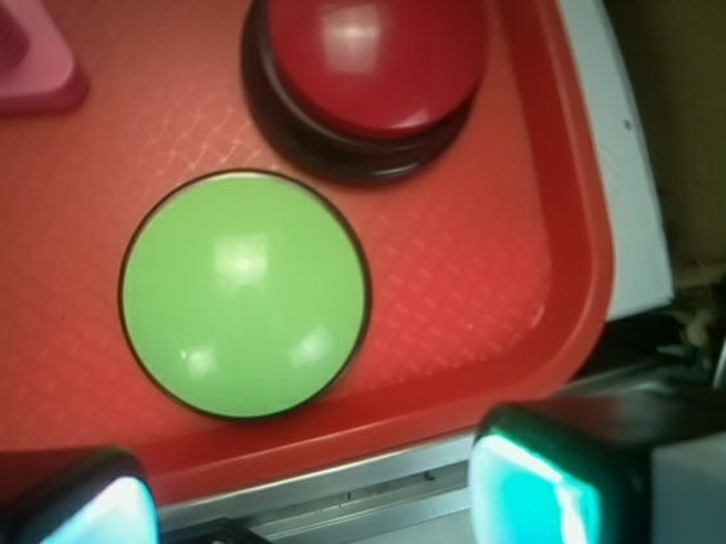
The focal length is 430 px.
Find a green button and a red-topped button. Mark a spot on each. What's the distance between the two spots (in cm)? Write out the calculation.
Green button: at (244, 291), depth: about 12.4 cm
Red-topped button: at (378, 68), depth: about 12.7 cm
Difference in the image plane: about 7.9 cm
Depth difference = 12.7 - 12.4 = 0.3 cm
Total distance = sqrt(difference in the image plane^2 + depth difference^2) = sqrt(7.9^2 + 0.3^2) = 7.9 cm
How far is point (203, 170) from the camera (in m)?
0.15
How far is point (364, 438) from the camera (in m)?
0.15
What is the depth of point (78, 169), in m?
0.15
